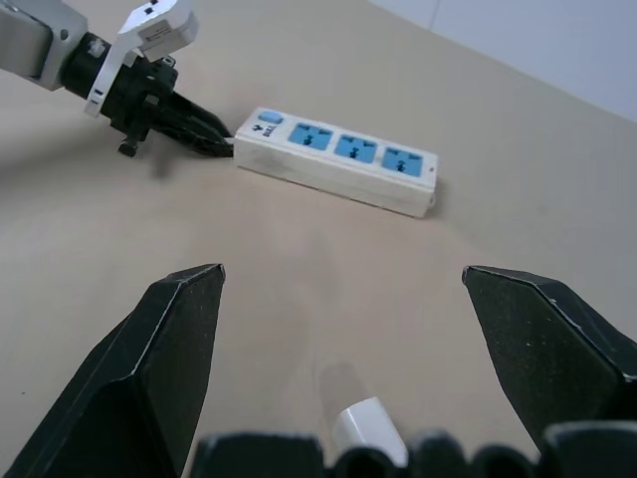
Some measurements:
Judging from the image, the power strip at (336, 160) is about 17.7 centimeters long.
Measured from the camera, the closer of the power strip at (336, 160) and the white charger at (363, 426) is the white charger.
